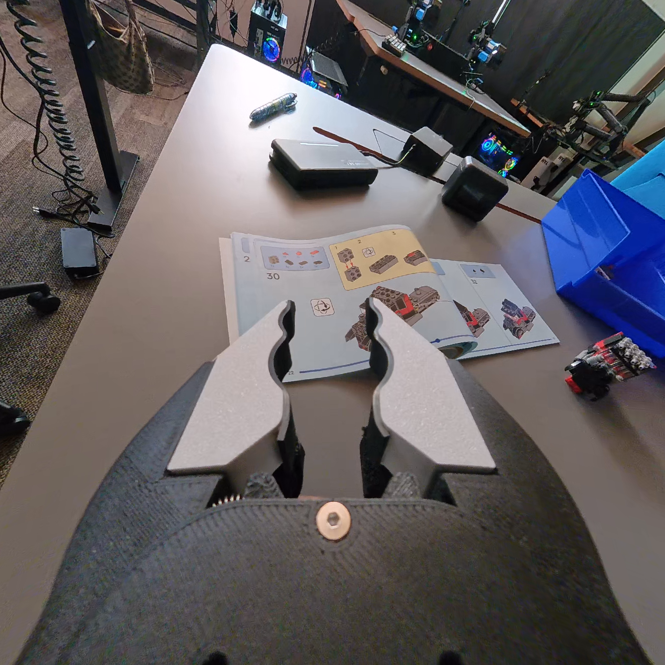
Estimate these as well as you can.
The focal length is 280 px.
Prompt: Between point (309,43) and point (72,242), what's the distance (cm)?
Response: Somewhere around 288.0 cm.

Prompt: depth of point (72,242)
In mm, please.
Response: 990 mm or so.

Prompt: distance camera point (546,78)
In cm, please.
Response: I'd say 318.9 cm.

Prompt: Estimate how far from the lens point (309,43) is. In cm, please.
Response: Estimated at 254.5 cm.

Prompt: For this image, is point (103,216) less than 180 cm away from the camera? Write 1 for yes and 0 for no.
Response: 1

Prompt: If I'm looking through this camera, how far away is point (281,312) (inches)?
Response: Somewhere near 4.7 in.

